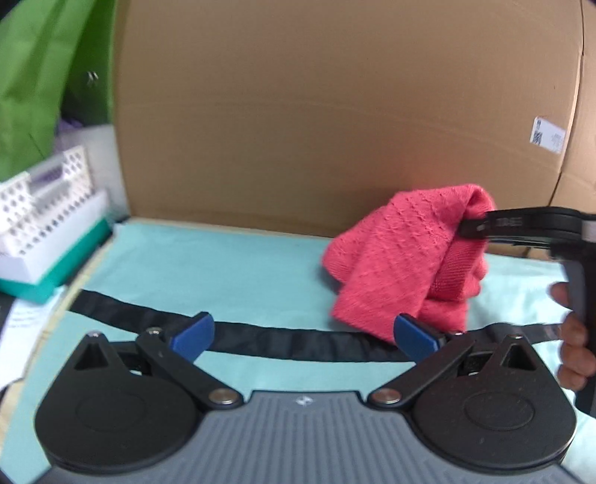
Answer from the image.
depth reading for the surface at (479,117):
271 mm
larger camera distance the surface at (175,258) or the surface at (319,376):
the surface at (175,258)
farther object (the surface at (450,174) | the surface at (102,340)):
the surface at (450,174)
estimated depth of the surface at (129,317):
218 mm
direct distance the surface at (359,285)–the surface at (102,340):
204 mm
Distance (the surface at (319,376), the surface at (450,174)):
291 mm
